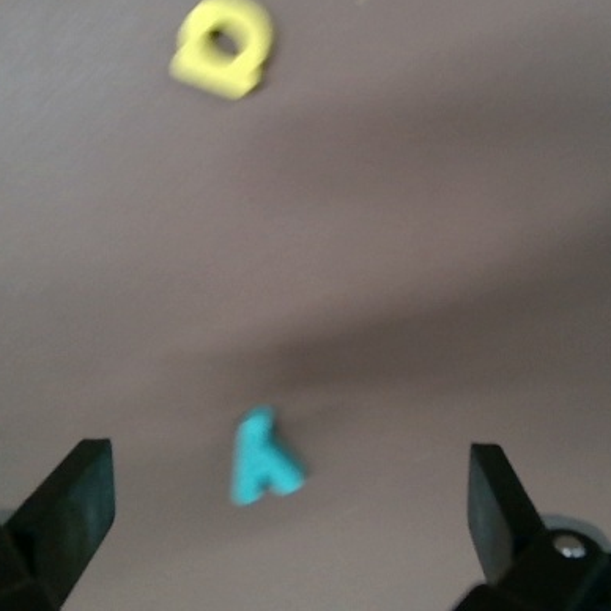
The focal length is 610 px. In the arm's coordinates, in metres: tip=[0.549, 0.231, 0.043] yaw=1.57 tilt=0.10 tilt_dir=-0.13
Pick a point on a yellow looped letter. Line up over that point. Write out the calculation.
Yellow looped letter: pixel (229, 13)
Spot straight below the gripper: (305, 375)
Error right in the picture ~ -0.018 m
Error up in the picture ~ 0.119 m
Picture right, in the arm's axes = (cos(yaw), sin(yaw)) = (cos(1.57), sin(1.57)) = (0.001, 1.000)
Picture up, in the arm's axes = (-sin(yaw), cos(yaw)) = (-1.000, 0.001)
Move = error right * picture right + error up * picture up = -0.018 * (0.001, 1.000) + 0.119 * (-1.000, 0.001) = (-0.119, -0.018) m
New position = tip + move = (0.549, 0.231) + (-0.119, -0.018) = (0.430, 0.213) m
Distance to move = sqrt((-0.119)**2 + (-0.018)**2) = 0.120 m
Lined up to begin with (within 0.02 m)? 0.120 >= 0.02, so no
